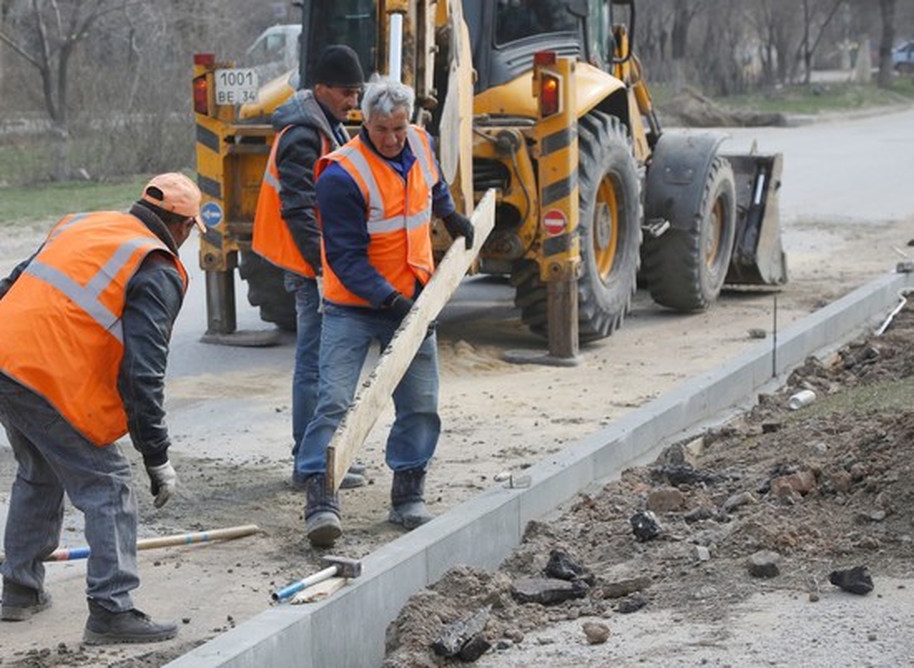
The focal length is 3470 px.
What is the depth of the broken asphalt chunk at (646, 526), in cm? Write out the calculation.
Opposite edges: (630, 527), (661, 527)
Actual size ≈ 12.1 cm
Apparent size = 661 − 630 = 31 px
Depth = focal length × actual size ÷ apparent size = 3470 × 12.1 ÷ 31 = 1354.4 cm
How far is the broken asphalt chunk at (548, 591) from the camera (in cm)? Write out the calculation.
Opposite edges: (511, 589), (585, 594)
Actual size ≈ 26.5 cm
Apparent size = √((585 − 511)² + (594 − 589)²) = 74 px
Depth = focal length × actual size ÷ apparent size = 3470 × 26.5 ÷ 74 = 1242.6 cm
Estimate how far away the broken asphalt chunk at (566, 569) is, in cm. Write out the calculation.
Opposite edges: (543, 568), (594, 578)
Actual size ≈ 19.1 cm
Apparent size = √((594 − 543)² + (578 − 568)²) = 52 px
Depth = focal length × actual size ÷ apparent size = 3470 × 19.1 ÷ 52 = 1274.6 cm
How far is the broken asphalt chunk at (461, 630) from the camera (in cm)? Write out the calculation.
Opposite edges: (430, 646), (490, 616)
Actual size ≈ 21.4 cm
Apparent size = √((490 − 430)² + (646 − 616)²) = 67 px
Depth = focal length × actual size ÷ apparent size = 3470 × 21.4 ÷ 67 = 1108.3 cm
